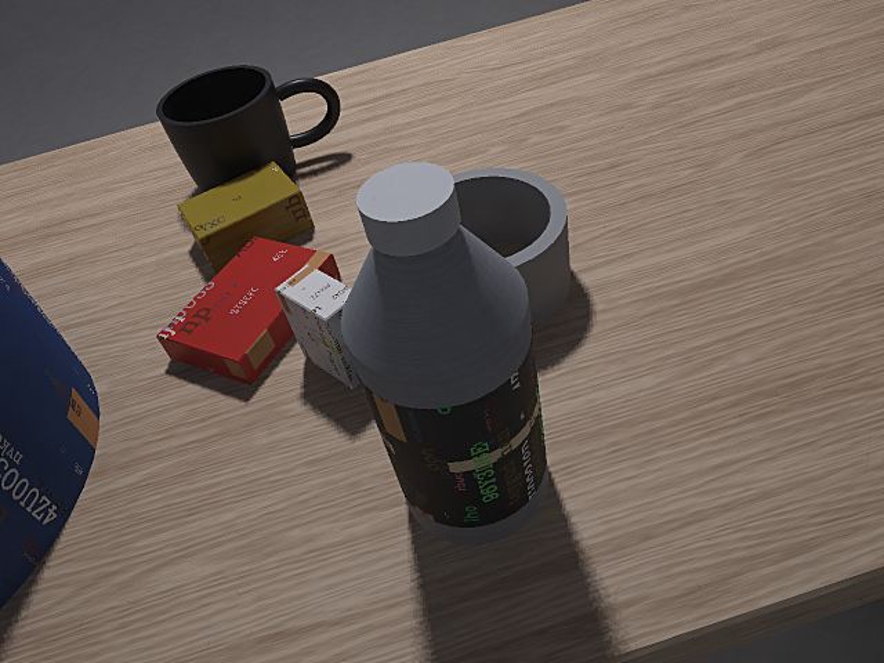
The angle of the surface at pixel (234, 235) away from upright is 0 degrees.
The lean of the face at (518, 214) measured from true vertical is 0 degrees.
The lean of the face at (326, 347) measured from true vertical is 0 degrees.
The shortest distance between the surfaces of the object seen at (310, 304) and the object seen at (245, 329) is 1.7 cm.
